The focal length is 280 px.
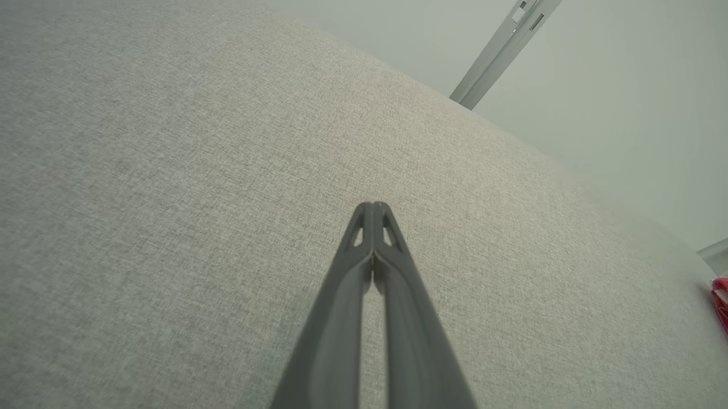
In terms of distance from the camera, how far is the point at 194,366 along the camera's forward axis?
0.11 metres

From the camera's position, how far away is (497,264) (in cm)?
20.8

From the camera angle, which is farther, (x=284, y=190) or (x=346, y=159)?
(x=346, y=159)

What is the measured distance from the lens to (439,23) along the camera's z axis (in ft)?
1.97

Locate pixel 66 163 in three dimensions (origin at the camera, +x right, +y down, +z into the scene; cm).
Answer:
(-15.2, -1.5, 13.1)

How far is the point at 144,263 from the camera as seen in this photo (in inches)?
4.82

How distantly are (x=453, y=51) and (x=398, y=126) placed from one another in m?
0.48

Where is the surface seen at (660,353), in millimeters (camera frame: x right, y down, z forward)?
(259, 141, 229)

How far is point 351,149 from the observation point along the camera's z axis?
0.720 ft

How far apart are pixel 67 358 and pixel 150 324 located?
0.095 ft

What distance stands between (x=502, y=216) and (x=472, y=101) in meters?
0.55

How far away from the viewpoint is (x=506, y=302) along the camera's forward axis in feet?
0.63

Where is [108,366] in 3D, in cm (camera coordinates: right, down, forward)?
(-10.1, 6.7, 10.0)

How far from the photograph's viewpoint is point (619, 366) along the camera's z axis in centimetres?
20.0

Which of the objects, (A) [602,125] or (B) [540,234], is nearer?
(B) [540,234]

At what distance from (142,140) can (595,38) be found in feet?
2.62

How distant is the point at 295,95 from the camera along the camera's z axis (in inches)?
9.30

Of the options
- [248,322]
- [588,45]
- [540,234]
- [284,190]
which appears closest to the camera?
[248,322]

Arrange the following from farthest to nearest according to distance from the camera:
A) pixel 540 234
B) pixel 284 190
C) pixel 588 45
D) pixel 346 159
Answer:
pixel 588 45, pixel 540 234, pixel 346 159, pixel 284 190

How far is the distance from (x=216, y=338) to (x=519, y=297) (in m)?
0.19

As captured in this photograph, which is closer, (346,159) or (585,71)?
(346,159)

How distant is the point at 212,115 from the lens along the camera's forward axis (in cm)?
18.6

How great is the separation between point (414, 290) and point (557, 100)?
0.80 meters
